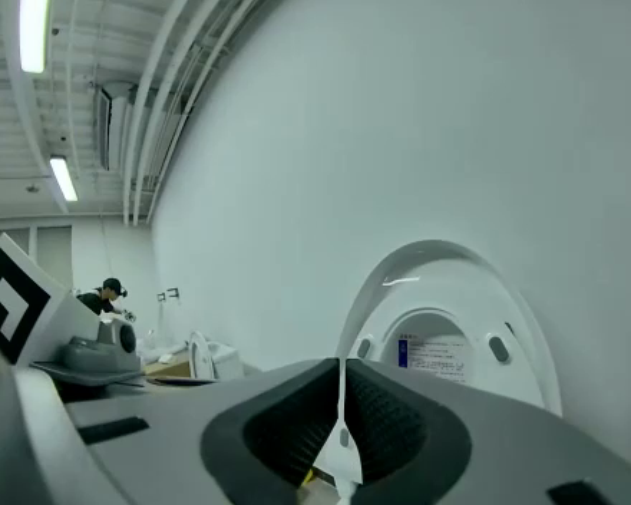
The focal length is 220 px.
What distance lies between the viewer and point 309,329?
674 millimetres

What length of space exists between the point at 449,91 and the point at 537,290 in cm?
43.9

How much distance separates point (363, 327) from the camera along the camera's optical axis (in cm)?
45.0

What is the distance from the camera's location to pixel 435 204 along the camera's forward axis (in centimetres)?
39.0

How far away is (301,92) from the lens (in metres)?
0.683

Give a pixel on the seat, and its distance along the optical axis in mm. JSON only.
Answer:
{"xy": [443, 334], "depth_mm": 338}

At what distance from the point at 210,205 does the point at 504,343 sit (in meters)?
1.436

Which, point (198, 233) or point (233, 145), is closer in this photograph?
point (233, 145)

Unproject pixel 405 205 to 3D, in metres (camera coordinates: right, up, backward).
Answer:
(0.191, 0.102, -0.436)

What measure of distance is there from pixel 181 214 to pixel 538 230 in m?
2.136

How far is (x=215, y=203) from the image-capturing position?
119.1 centimetres

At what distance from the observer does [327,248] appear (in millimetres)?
599

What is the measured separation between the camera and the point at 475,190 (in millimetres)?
334

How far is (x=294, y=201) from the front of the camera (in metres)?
0.700

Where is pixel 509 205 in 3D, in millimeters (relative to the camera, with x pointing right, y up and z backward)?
(342, 87, -292)

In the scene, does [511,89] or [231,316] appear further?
[231,316]

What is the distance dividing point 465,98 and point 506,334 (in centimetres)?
46.6
